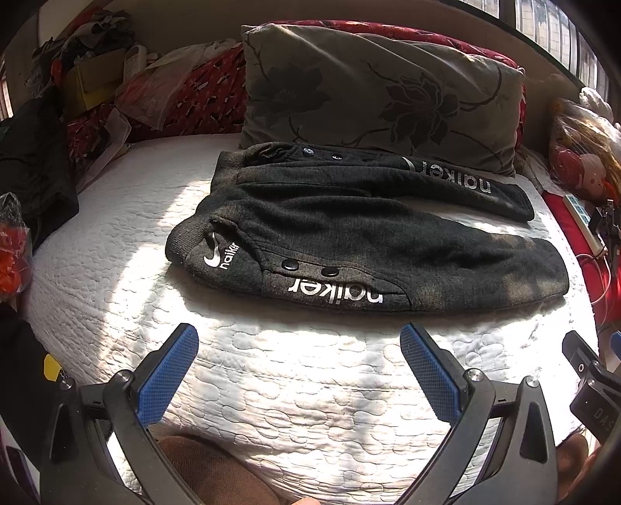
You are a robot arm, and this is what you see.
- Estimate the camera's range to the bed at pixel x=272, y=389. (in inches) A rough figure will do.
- The camera is 7 inches from the bed at pixel x=272, y=389.
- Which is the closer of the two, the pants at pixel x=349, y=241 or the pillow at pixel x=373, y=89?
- It's the pants.
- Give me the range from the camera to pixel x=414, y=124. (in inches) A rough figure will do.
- Looks like 15 inches.
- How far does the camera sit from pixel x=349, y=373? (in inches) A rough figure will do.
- Looks like 7 inches.
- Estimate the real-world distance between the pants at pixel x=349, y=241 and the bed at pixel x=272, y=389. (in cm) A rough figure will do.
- Close to 16 centimeters.
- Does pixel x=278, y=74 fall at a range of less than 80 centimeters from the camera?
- yes
